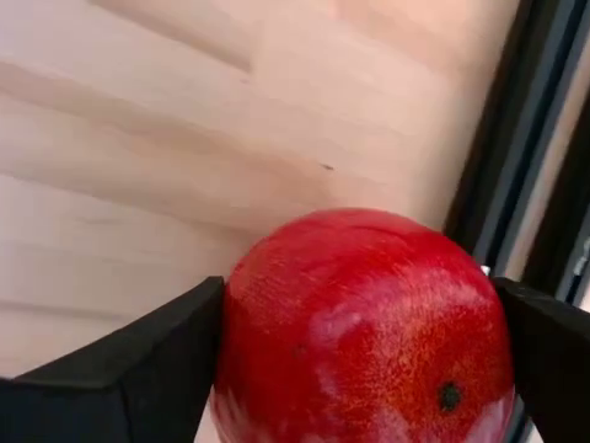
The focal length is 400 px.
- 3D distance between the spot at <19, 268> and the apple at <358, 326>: 3.9 inches
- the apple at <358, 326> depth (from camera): 2.9 inches
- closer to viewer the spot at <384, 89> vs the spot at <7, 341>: the spot at <7, 341>
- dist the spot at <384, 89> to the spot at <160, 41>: 2.9 inches
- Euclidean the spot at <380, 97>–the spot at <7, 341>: 5.4 inches
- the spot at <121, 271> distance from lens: 4.9 inches
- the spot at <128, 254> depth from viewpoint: 4.9 inches
